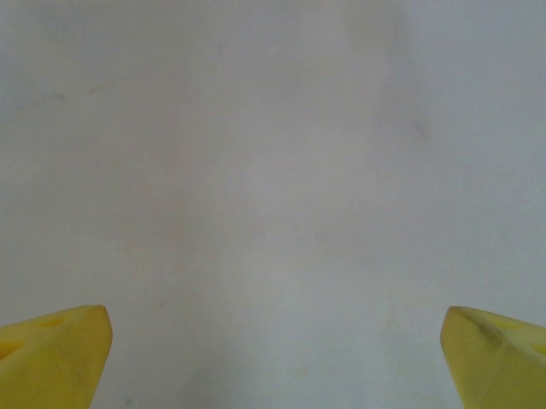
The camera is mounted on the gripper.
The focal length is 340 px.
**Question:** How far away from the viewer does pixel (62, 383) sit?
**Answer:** 75 mm.

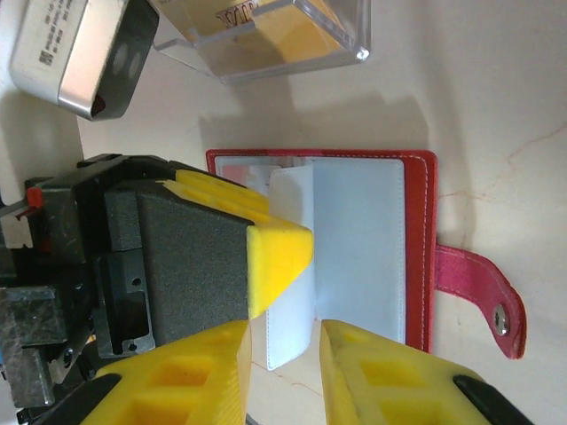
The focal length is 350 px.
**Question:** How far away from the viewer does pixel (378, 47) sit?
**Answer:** 147 mm.

